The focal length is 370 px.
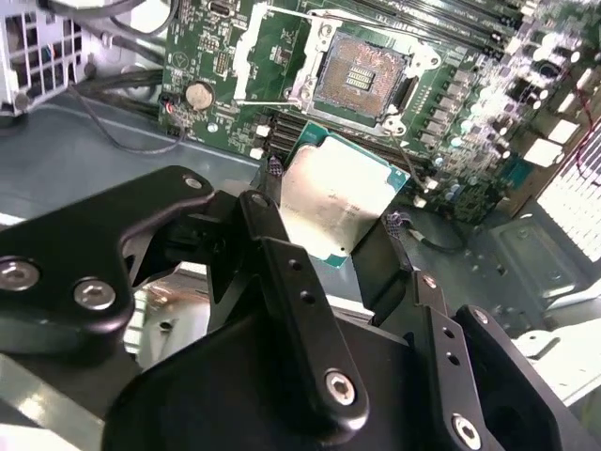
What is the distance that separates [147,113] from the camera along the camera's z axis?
1.032 feet

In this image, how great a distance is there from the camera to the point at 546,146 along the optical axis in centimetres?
27.7

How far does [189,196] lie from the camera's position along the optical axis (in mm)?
102

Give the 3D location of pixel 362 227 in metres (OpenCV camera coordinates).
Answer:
(0.026, 0.002, 0.155)

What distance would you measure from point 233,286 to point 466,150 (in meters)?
0.274

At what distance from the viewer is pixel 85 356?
6.0cm

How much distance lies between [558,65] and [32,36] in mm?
350

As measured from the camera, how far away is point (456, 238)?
32.2 cm

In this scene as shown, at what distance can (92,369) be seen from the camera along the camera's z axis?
0.061 meters

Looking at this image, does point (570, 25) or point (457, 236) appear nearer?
point (570, 25)

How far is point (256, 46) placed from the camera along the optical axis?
0.883ft

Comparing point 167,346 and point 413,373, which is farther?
point 167,346

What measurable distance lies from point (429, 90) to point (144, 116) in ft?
0.769

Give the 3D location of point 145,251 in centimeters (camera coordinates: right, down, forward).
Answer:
(-3.9, 0.7, 9.4)

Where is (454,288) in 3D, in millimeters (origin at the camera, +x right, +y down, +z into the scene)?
(113, 48, 271)

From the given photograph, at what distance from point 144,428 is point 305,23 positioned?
0.269 metres

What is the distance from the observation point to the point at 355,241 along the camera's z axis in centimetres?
15.9

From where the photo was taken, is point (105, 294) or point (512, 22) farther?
point (512, 22)

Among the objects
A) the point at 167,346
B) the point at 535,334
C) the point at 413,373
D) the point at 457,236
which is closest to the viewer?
the point at 413,373

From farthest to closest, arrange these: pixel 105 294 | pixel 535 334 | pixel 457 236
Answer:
pixel 457 236 > pixel 535 334 > pixel 105 294

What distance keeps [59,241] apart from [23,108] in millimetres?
218

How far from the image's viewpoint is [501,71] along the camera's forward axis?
0.274 m
